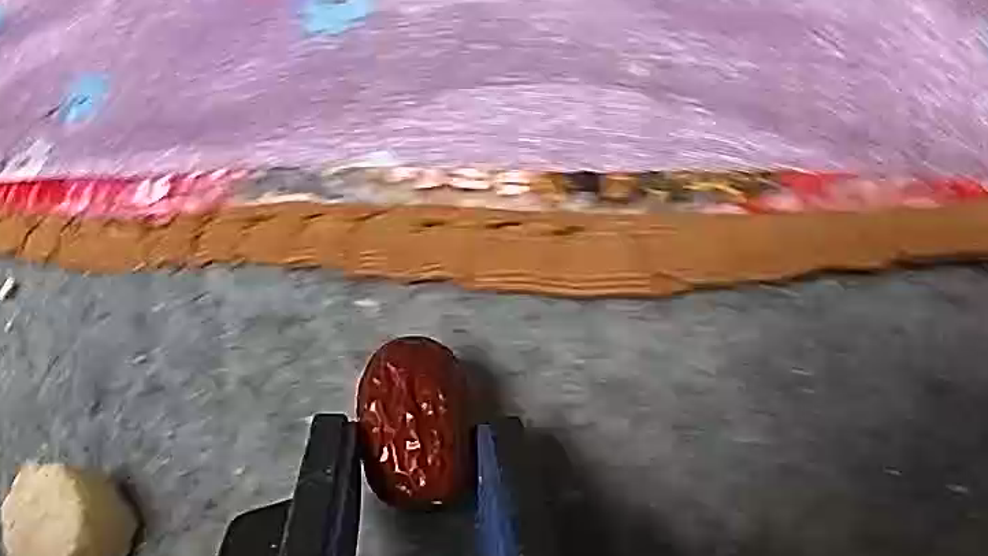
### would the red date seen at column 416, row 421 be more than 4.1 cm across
No

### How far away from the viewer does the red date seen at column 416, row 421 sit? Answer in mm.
I'd estimate 118 mm.

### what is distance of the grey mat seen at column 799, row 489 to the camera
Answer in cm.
I'd say 10.6 cm.

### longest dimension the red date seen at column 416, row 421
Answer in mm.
Maybe 26 mm.

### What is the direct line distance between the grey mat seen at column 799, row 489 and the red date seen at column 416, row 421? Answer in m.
About 0.056 m apart.

